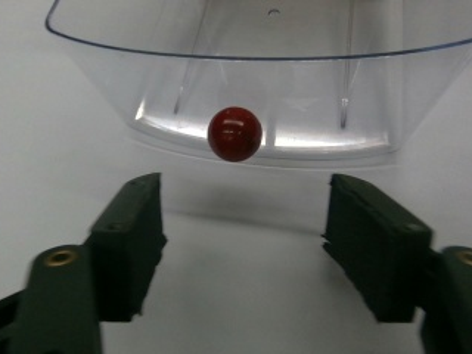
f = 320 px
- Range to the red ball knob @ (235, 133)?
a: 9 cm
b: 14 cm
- a: 9 cm
